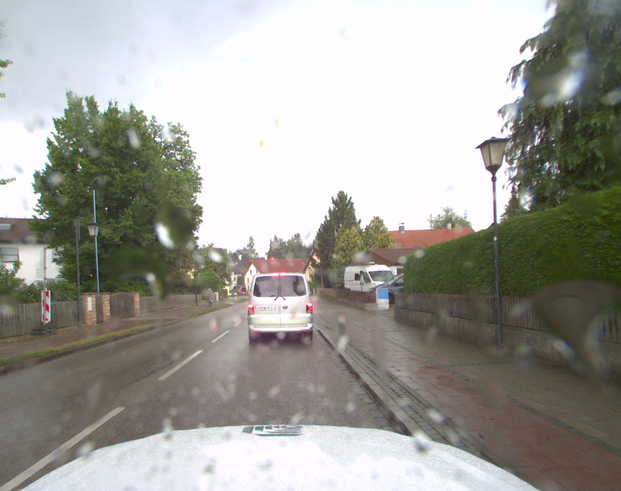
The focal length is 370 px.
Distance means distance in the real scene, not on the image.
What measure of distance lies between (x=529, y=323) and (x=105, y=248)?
817 inches

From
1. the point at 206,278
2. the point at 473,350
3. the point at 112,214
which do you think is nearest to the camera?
the point at 473,350

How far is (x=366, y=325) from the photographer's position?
12.9 metres

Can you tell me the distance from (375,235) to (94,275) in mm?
24602

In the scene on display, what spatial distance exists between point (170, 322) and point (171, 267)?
10.2 metres

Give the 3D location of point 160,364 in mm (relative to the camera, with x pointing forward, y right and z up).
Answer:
(7027, -3088, -2401)

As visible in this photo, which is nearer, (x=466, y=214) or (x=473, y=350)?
(x=473, y=350)

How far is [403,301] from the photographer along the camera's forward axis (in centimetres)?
1409

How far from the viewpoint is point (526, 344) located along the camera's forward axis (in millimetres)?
7044

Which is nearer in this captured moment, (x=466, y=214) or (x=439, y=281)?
(x=439, y=281)

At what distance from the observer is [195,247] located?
31.9 metres

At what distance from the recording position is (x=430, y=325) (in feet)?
37.1

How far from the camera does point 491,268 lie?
8.26m

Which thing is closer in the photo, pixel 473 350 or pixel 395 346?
pixel 473 350

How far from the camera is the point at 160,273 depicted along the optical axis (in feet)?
80.6

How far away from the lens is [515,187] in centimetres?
994

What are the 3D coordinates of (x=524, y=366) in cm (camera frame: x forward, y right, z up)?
(613, 336, -193)

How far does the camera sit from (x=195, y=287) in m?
50.9

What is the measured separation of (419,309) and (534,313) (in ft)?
18.5

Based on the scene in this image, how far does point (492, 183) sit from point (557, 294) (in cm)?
250

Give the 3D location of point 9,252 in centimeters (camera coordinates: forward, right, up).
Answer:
(3114, -2794, -54)

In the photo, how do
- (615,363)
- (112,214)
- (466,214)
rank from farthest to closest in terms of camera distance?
(466,214), (112,214), (615,363)

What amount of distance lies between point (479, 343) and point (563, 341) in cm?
233
